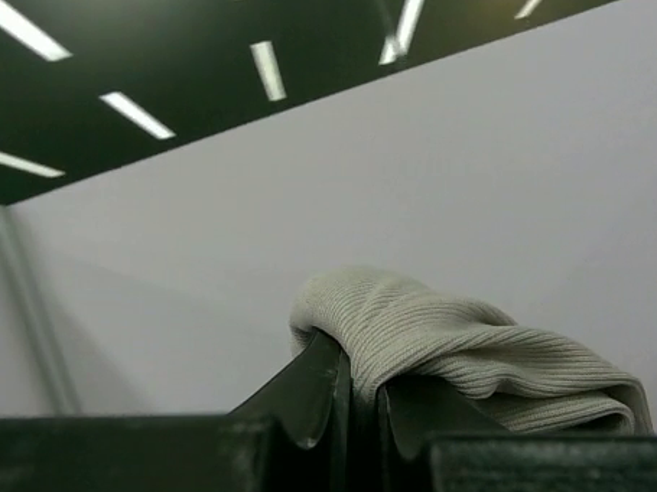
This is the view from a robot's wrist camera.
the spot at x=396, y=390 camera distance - 88 millimetres
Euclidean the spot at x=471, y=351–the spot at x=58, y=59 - 1532 millimetres
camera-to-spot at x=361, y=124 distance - 697 millimetres
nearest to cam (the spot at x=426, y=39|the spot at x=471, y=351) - the spot at x=471, y=351
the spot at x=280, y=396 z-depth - 87 millimetres
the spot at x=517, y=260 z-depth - 694 millimetres
